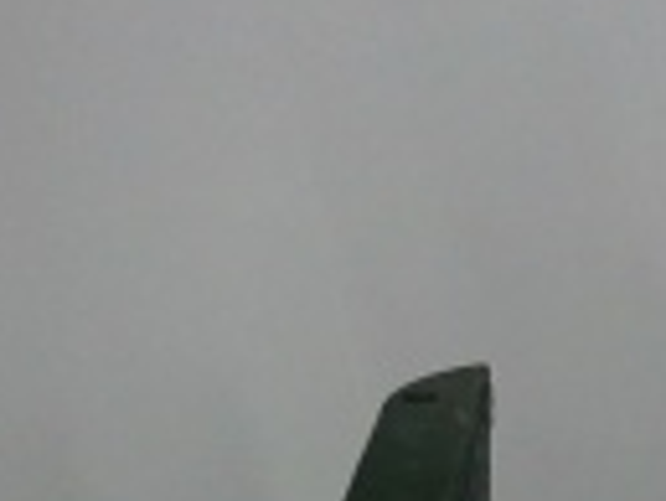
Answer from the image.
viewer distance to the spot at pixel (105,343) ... 20cm
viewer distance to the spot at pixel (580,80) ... 24cm
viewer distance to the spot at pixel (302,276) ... 21cm
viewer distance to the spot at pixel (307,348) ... 20cm
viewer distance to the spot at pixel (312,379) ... 20cm
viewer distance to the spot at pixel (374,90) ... 23cm
